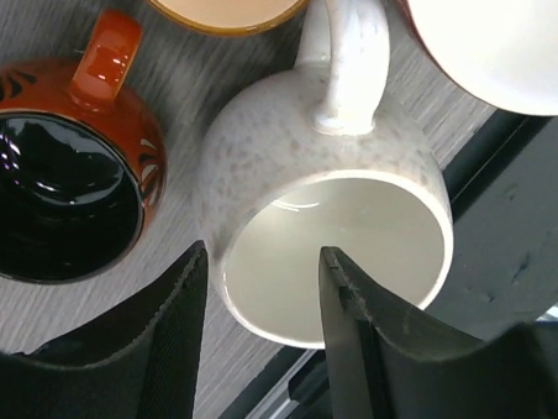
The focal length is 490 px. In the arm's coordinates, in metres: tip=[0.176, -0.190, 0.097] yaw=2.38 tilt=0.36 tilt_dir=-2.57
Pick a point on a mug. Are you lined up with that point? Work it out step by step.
Mug: at (308, 169)
Where the gripper would land: (251, 137)
Offset right in the picture ~ 0.012 m
Offset up in the picture ~ 0.027 m (measured parallel to the ground, though from here the point appears below the landing spot)
Picture right, in the arm's axes = (cos(yaw), sin(yaw)) = (cos(2.38), sin(2.38)) = (-0.724, 0.690)
Picture up, in the arm's axes = (-sin(yaw), cos(yaw)) = (-0.690, -0.724)
Move = offset right * picture right + offset up * picture up = 0.012 * (-0.724, 0.690) + 0.027 * (-0.690, -0.724) = (-0.027, -0.011) m
Target = tip + move = (0.176, -0.190) + (-0.027, -0.011) = (0.149, -0.201) m
Distance to move = sqrt((-0.027)**2 + (-0.011)**2) = 0.029 m
Lined up (within 0.02 m)? 0.029 >= 0.02, so no
